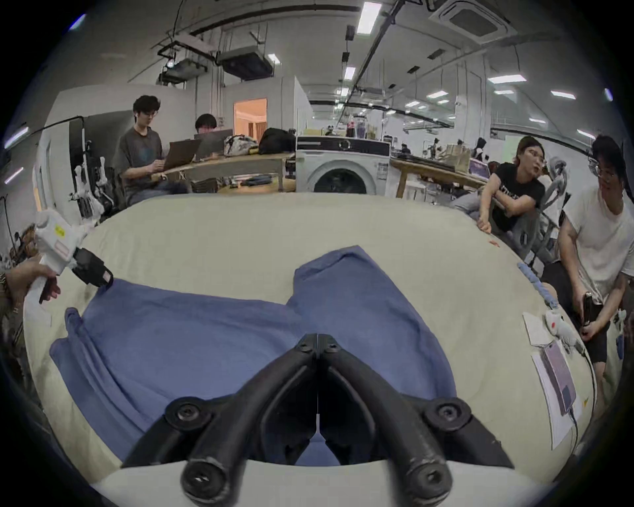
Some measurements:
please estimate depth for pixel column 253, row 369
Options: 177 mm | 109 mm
177 mm
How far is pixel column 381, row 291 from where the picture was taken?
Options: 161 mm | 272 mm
272 mm
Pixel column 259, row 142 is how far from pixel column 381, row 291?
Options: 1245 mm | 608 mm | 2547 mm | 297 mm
1245 mm
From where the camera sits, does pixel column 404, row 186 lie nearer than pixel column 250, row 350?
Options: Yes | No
No
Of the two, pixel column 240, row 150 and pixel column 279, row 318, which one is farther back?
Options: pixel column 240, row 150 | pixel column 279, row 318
pixel column 240, row 150
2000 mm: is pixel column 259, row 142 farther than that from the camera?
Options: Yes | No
No
